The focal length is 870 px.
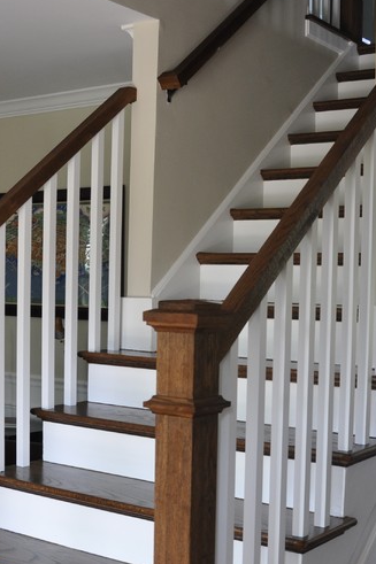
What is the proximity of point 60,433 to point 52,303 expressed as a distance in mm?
472

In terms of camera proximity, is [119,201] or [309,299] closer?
[309,299]

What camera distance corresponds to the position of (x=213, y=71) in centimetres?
389

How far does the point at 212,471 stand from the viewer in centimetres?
186

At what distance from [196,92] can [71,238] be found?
1.20 m

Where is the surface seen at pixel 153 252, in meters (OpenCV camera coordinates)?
(-0.14, -0.12, 3.57)

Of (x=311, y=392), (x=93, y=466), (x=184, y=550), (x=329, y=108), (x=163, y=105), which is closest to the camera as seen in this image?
(x=184, y=550)

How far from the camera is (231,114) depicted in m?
4.00

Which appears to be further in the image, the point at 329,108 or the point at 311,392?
the point at 329,108

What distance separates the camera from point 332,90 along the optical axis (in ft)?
15.4

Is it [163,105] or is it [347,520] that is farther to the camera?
[163,105]

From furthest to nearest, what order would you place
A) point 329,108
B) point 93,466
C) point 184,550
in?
point 329,108
point 93,466
point 184,550

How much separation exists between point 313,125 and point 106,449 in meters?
2.24

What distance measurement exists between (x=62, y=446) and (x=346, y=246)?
1276mm

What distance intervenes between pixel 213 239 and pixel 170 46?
82 cm

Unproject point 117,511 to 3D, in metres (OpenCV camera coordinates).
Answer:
(-0.21, 0.70, 2.61)

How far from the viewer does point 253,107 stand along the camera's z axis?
13.6 feet

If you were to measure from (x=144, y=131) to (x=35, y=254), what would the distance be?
75.5 inches

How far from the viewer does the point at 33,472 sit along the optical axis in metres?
2.97

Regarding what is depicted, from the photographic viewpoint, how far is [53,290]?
3.13m

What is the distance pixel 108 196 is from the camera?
4.86 metres

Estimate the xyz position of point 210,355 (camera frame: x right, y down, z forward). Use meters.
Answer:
(0.05, 0.16, 1.85)

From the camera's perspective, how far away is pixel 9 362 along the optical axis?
5.25 meters
